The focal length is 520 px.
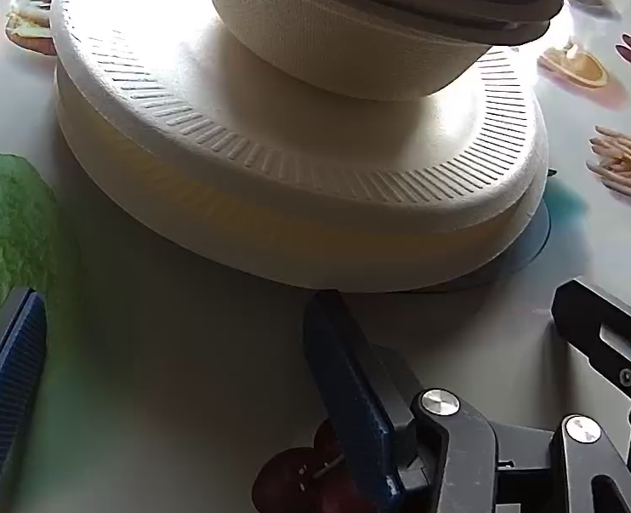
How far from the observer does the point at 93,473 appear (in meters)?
0.10

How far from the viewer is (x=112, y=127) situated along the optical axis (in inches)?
4.51

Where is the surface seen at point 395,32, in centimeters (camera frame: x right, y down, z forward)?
(2.1, -5.0, 11.3)

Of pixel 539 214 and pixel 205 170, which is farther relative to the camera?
pixel 539 214

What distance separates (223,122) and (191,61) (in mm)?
33

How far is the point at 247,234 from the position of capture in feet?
0.39

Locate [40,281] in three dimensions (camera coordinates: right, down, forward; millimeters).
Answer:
(-69, 8, 120)

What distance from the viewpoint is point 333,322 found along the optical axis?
0.360 feet

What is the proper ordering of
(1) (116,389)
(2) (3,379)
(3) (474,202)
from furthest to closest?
(3) (474,202), (1) (116,389), (2) (3,379)

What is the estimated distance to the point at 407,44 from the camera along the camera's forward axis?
0.390ft

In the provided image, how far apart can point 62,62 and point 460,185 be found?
0.11m

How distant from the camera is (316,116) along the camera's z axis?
0.15 meters

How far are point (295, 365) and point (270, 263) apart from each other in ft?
0.09

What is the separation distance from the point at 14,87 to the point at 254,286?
0.11 m

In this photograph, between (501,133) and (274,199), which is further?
(501,133)

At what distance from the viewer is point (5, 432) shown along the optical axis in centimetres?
8.2

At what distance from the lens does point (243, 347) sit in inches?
4.91

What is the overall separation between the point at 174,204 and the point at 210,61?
0.188 ft

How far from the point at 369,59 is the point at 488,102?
2.68 inches

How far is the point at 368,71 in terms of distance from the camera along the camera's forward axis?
0.13 m

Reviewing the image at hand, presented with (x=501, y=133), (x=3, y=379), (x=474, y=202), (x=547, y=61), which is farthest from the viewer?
(x=547, y=61)

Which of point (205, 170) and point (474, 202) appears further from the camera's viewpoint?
point (474, 202)

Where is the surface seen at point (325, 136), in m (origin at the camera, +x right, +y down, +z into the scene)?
(0.003, -0.033, 0.144)
